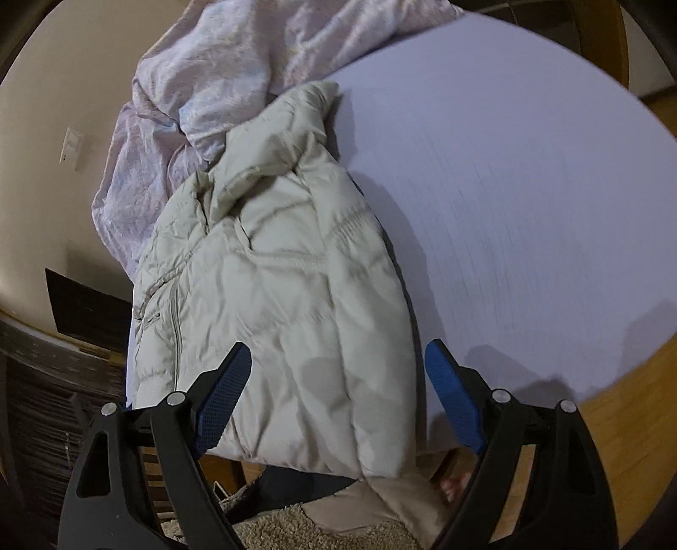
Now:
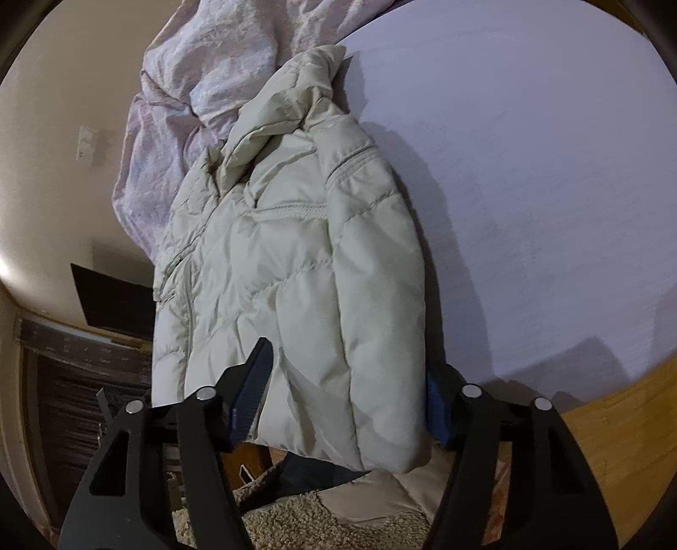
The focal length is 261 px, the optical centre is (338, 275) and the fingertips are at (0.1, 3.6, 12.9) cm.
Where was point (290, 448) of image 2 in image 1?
[291, 464]
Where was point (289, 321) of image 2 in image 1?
[297, 362]
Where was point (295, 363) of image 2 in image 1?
[305, 396]
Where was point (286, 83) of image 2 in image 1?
[282, 123]
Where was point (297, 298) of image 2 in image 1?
[304, 343]
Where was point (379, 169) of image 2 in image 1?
[374, 234]
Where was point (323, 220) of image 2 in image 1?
[323, 275]
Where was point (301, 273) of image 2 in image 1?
[307, 323]
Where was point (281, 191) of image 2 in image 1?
[279, 238]
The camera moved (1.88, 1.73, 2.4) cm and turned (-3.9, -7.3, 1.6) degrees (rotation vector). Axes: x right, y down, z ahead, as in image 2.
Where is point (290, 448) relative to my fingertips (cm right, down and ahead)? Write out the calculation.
Same point in image 1: (291, 464)
Lens distortion: large, but it has little effect on this depth
Corrected for the turn = (291, 464) rotated by (3.9, 7.3, -1.6) degrees = (331, 437)
Disparity in x = 331 - 290 = 41 px
Pixels from centre = 331 - 338 = -7 px
Depth = (focal length * move right - pixels from centre * move ahead) / disparity = (261 * 1.88 - (-7) * 2.4) / 41 = (490.68 - (-16.8)) / 41 = 507.48 / 41 = 12.4 cm
Right of the camera ≈ -2.8 cm
Down from the camera ≈ 10.0 cm
From the fingertips = (right, down, depth) - fingertips = (-2.8, 10.0, 12.4) - (0.1, 3.6, 12.9) = (-2.9, 6.4, -0.5) cm
Is that point where the fingertips would close? no
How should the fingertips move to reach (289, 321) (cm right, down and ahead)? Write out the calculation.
Same point in image 1: (297, 362)
Lens distortion: small
Corrected for the turn = (297, 362) rotated by (3.9, 7.3, -1.6) degrees = (333, 342)
Disparity in x = 333 - 289 = 44 px
Pixels from centre = 333 - 338 = -5 px
Depth = (focal length * move right - pixels from centre * move ahead) / disparity = (261 * 1.88 - (-5) * 2.4) / 44 = (490.68 - (-12)) / 44 = 502.68 / 44 = 11.4 cm
Right of the camera = (x - centre x) * depth / focal length = (289 - 338) * 11.4 / 261 = -2.1 cm
Down from the camera = (y - centre y) * depth / focal length = (321 - 275) * 11.4 / 261 = 2.0 cm
From the fingertips = (right, down, depth) - fingertips = (-2.1, 2.0, 11.4) - (0.1, 3.6, 12.9) = (-2.2, -1.6, -1.5) cm
Is that point where the fingertips would close? no
